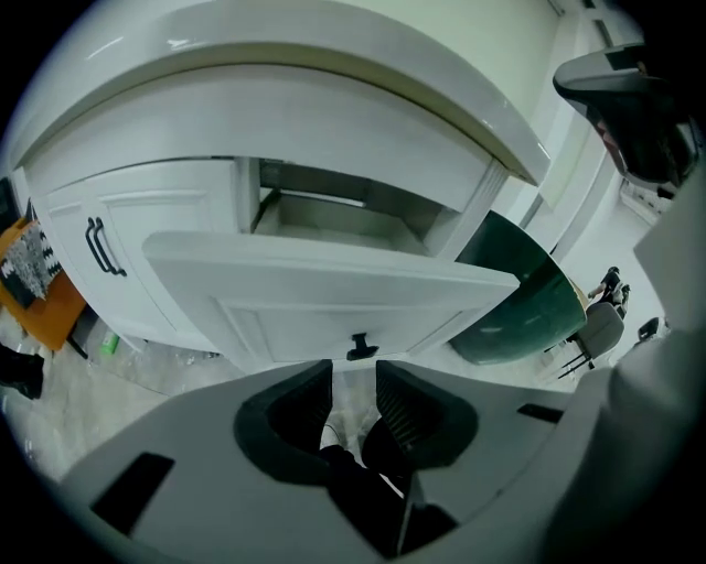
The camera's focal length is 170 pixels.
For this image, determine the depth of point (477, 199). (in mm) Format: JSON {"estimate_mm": 194}
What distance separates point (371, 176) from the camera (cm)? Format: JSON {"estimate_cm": 15.9}
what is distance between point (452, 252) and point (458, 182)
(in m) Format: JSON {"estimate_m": 0.128}
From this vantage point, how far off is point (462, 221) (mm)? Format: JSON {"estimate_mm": 222}
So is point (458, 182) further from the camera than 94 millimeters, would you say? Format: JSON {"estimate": true}
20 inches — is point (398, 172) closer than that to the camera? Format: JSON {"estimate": true}
